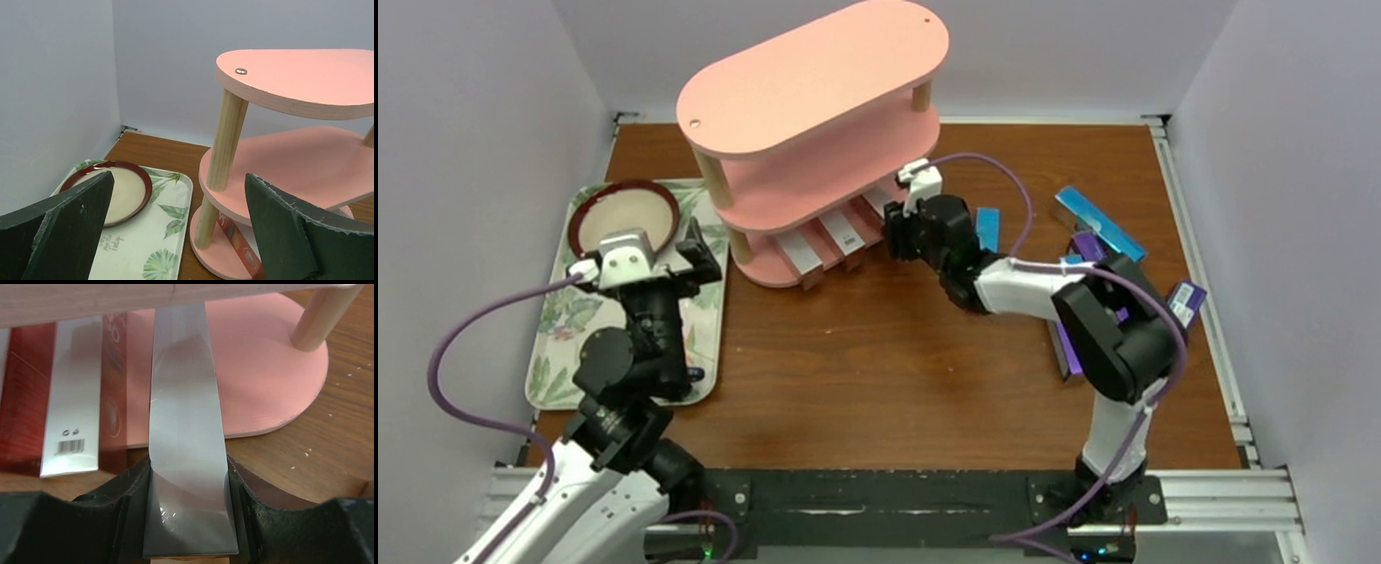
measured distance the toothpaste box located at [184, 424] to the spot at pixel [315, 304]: 15.5 centimetres
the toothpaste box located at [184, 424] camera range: 12.5 centimetres
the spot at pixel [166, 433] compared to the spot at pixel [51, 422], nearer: the spot at pixel [166, 433]
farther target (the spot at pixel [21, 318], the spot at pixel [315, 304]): the spot at pixel [315, 304]
